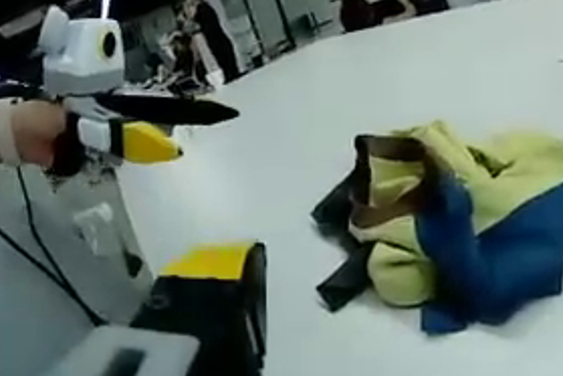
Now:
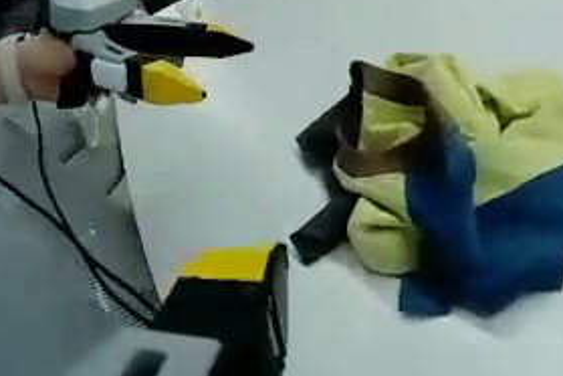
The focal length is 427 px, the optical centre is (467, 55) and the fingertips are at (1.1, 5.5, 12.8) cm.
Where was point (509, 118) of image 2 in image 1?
[498, 169]
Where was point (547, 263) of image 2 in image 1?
[545, 273]
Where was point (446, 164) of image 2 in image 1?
[447, 201]
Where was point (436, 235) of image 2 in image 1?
[446, 263]
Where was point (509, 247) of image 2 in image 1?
[509, 264]
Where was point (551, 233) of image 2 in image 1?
[545, 249]
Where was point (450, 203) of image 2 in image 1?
[454, 233]
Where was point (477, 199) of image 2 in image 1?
[476, 228]
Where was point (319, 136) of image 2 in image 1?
[334, 206]
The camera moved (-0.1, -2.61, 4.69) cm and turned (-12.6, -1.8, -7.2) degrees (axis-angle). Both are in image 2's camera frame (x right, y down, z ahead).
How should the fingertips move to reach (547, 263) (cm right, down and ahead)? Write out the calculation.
In image 1: (545, 273)
Lens distortion: noticeable, but triangulation still works here
Without the rotation = (545, 273) rotated by (12.6, 1.8, 7.2) degrees = (532, 174)
Parallax in y = 174 − 263 = -89 px
Pixels from centre = 174 − 55 = 119 px
Depth = (focal length × move down − pixels from centre × move ahead) ÷ parallax = (427 × (-2.61) − 119 × 4.69) ÷ (-89) = (-1114.47 − 558.11) ÷ (-89) = -1672.58 ÷ (-89) = 18.8 cm
Right of the camera ≈ 3.9 cm
Down from the camera ≈ 10.1 cm
From the fingertips = (right, down, depth) − fingertips = (3.9, 10.1, 18.8) − (1.1, 5.5, 12.8) = (2.8, 4.6, 6.0) cm
Is that point where the fingertips would close? no
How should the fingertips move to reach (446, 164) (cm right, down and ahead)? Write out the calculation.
In image 1: (447, 201)
Lens distortion: small
Without the rotation = (447, 201) rotated by (12.6, 1.8, 7.2) degrees = (450, 99)
Parallax in y = 99 − 164 = -65 px
Pixels from centre = 99 − 55 = 44 px
Depth = (focal length × move down − pixels from centre × move ahead) ÷ parallax = (427 × (-2.61) − 44 × 4.69) ÷ (-65) = (-1114.47 − 206.36) ÷ (-65) = -1320.83 ÷ (-65) = 20.3 cm
Right of the camera = (x − centre x) × depth ÷ focal length = (446 − 467) × 20.3 ÷ 427 = -1.0 cm
Down from the camera = (y − centre y) × depth ÷ focal length = (164 − 55) × 20.3 ÷ 427 = 5.2 cm
From the fingertips = (right, down, depth) − fingertips = (-1.0, 5.2, 20.3) − (1.1, 5.5, 12.8) = (-2.1, -0.3, 7.5) cm
Is that point where the fingertips would close? no
